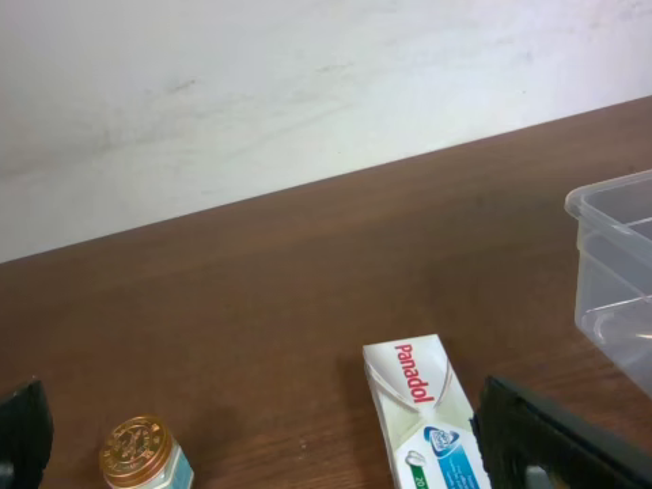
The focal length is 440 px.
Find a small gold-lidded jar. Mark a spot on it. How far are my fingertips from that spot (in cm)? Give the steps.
Where the fingertips would meet: at (263, 402), depth: about 9.5 cm
Small gold-lidded jar: at (144, 462), depth: about 23.0 cm
Forward = object depth - fingertip depth = 23.0 - 9.5 = 13.5 cm
Right of the fingertips: about -6.4 cm
Down from the fingertips: about 8.0 cm
Distance = sqrt(forward^2 + right^2 + down^2) = sqrt(13.5^2 + (-6.4)^2 + 8.0^2) = 16.9 cm
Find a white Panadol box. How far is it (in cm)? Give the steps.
Pixel: (421, 402)
Opposite edges: (382, 428), (470, 406)
Apparent span = sqrt((470 - 382)^2 + (428 - 406)^2) = 91 px
Physical span: about 5.0 cm
Distance from the camera = focal length * physical span / apparent span = 440 * 5.0 / 91 = 24.2 cm
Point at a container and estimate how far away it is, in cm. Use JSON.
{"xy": [636, 211], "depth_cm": 27.7}
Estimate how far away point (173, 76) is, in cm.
55.5
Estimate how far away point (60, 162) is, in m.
0.59
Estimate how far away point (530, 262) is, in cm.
37.7
